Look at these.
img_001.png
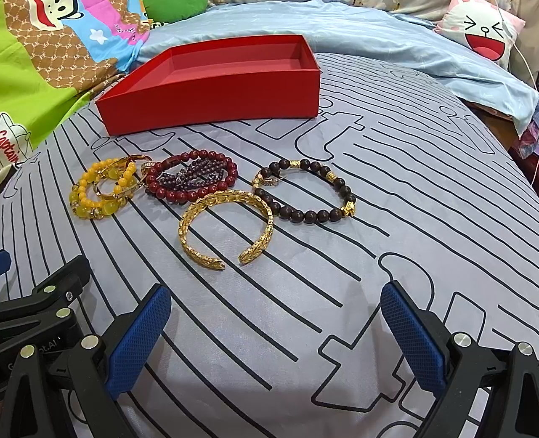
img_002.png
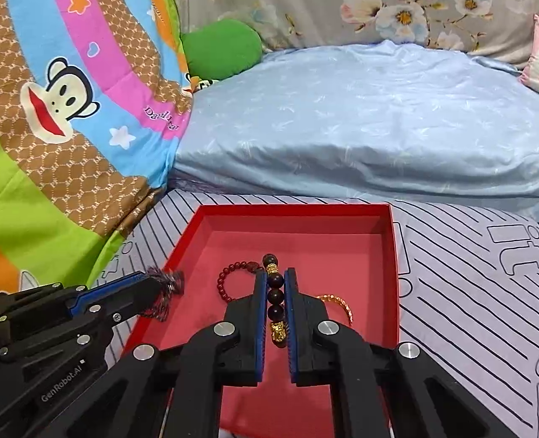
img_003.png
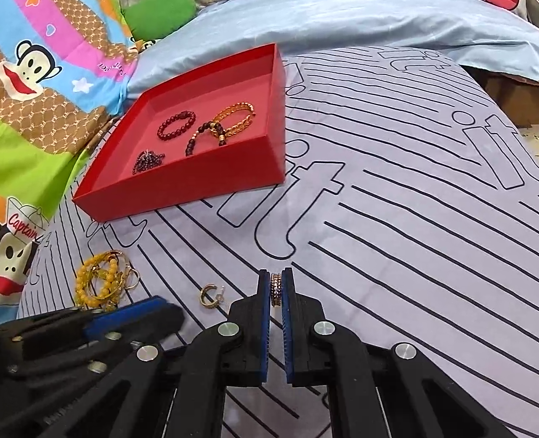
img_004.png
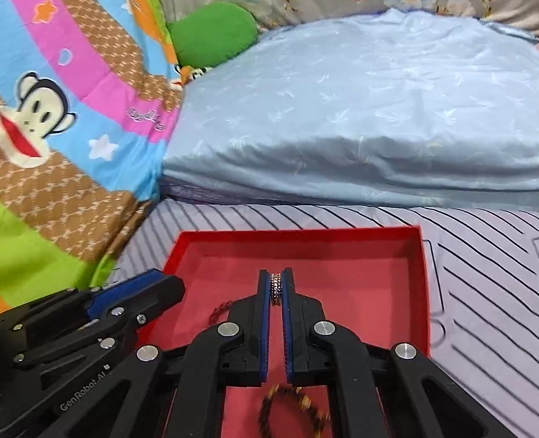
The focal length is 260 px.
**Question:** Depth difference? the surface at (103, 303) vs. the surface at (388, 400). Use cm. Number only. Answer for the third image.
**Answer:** 14.0

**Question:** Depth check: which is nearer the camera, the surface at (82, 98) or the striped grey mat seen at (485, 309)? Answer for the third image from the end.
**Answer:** striped grey mat seen at (485, 309)

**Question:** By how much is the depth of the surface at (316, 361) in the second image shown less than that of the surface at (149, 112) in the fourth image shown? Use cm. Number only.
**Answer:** 44.4

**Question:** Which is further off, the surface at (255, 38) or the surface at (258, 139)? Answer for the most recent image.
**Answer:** surface at (255, 38)

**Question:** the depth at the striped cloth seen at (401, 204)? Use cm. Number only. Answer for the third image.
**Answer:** 16.6

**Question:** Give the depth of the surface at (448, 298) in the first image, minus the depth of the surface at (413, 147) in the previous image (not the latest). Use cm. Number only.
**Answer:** -7.3

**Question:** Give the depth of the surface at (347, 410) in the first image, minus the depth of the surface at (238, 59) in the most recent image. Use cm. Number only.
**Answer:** -67.2

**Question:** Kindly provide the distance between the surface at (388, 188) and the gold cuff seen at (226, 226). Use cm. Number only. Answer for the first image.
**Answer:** 11.8

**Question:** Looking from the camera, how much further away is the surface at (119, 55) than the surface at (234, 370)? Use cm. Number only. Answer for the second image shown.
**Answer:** 43.1

